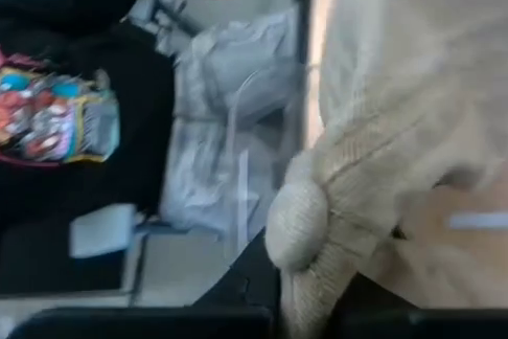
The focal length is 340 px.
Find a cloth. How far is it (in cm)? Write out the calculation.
Position in the image: (240, 49)
Opposite edges: (219, 233), (242, 22)
Apparent span = √((242 - 219)² + (233 - 22)²) = 212 px
Physical span ≈ 41.6 cm
Distance = focal length · physical span / apparent span = 340 · 41.6 / 212 = 66.7 cm
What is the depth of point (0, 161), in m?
0.515
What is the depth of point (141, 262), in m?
1.932
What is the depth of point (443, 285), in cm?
21.1
